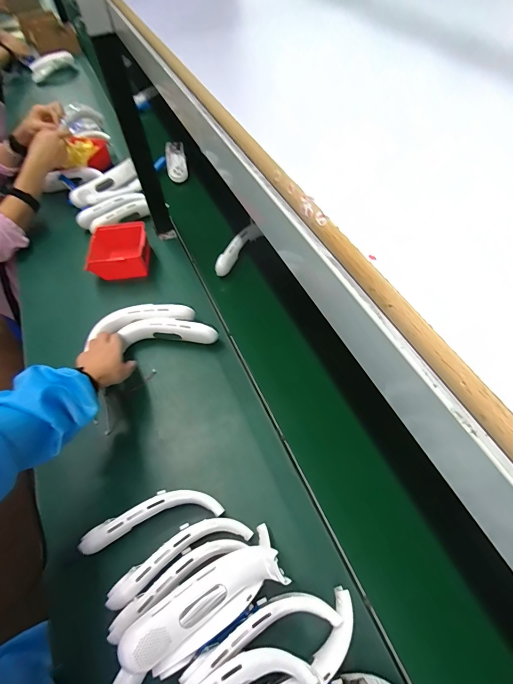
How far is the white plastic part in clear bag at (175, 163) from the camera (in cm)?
100.1
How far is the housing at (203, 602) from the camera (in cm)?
40.1
